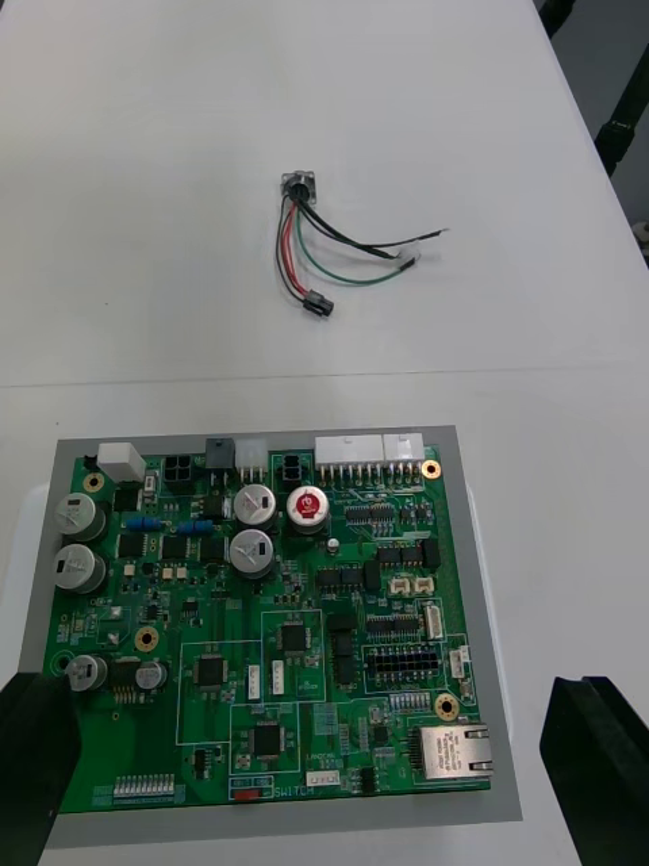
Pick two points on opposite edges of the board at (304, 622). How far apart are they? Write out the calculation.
Physical size ≈ 17.2 cm
Edges: (48, 637), (463, 614)
Size in pixels = √((463 - 48)² + (637 - 614)²) = 416 px
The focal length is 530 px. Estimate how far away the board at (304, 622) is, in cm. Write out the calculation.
Distance = focal length × physical size / size in pixels = 530 × 17.2 / 416 = 21.9 cm
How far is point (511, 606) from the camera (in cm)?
35.6
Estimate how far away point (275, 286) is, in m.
0.488
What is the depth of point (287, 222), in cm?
51.6
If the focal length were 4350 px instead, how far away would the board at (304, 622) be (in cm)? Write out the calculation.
Distance = focal length × physical size / size in pixels = 4350 × 17.2 / 416 = 179.9 cm
